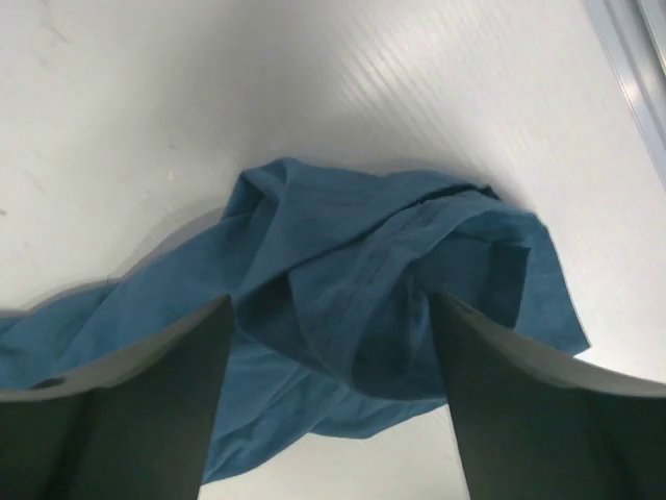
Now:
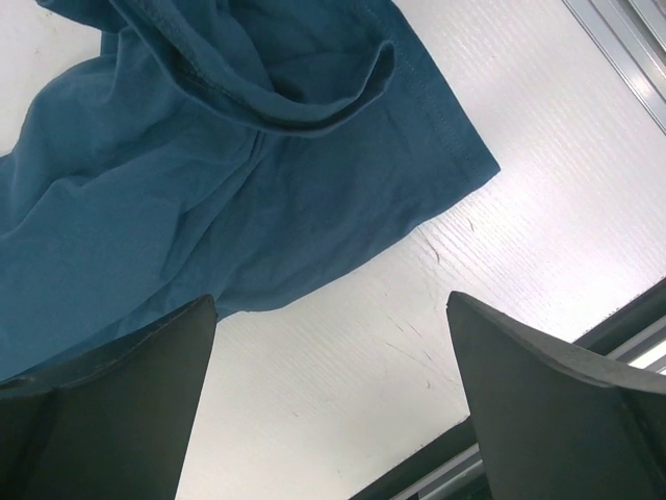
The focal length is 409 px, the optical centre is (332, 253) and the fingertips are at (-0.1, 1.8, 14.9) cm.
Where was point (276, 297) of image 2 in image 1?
[360, 429]
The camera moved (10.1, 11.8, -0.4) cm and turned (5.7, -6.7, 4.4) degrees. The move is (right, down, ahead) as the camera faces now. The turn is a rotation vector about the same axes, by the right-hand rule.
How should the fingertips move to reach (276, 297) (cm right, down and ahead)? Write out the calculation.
Same point in image 1: (360, 429)
Lens distortion: small
With the camera's turn undone = (360, 429) rotated by (-5.7, 6.7, -4.4) degrees = (427, 478)
Shift in y = 478 − 297 = 181 px
Pixels from centre = 478 − 253 = 225 px
Depth = (focal length × move down − pixels from centre × move ahead) / shift = (409 × 11.8 − 225 × (-0.4)) / 181 = (4826.2 − (-90)) / 181 = 4916.2 / 181 = 27.2 cm
Right of the camera = (x − centre x) × depth / focal length = (276 − 332) × 27.2 / 409 = -3.7 cm
Down from the camera = (y − centre y) × depth / focal length = (297 − 253) × 27.2 / 409 = 2.9 cm
Offset = (right, down, depth) − fingertips = (-3.7, 2.9, 27.2) − (-0.1, 1.8, 14.9) = (-3.6, 1.1, 12.3) cm
If I closed now, would that point be between the fingertips? no
